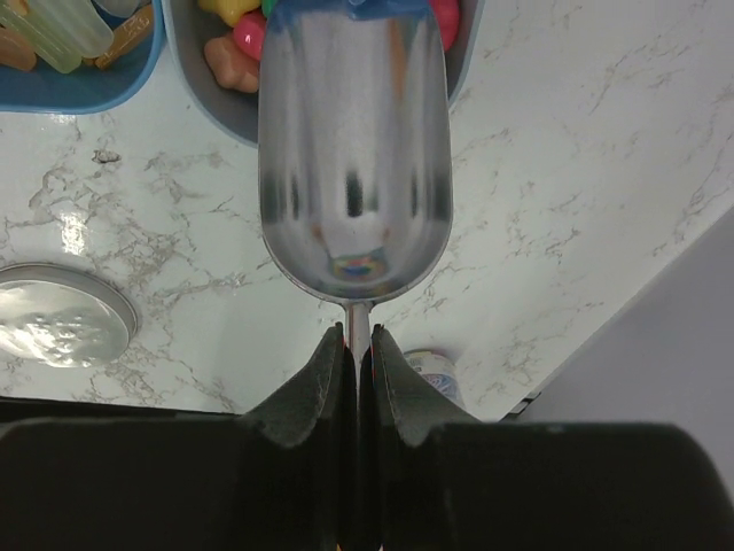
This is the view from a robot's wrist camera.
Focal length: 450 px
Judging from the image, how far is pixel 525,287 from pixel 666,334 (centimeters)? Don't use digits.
Sixteen centimetres.
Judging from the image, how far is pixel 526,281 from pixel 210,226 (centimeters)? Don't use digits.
Twenty-one centimetres.
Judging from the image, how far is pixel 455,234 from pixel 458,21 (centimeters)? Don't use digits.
Thirteen centimetres.
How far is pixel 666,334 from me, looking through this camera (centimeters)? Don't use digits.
Thirty-eight centimetres.
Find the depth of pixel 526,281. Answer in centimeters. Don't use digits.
Thirty-one centimetres.
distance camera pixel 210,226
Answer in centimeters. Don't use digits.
Twenty-five centimetres.
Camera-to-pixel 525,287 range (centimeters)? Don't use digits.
Thirty-one centimetres.
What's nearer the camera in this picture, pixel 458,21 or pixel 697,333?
Pixel 458,21.
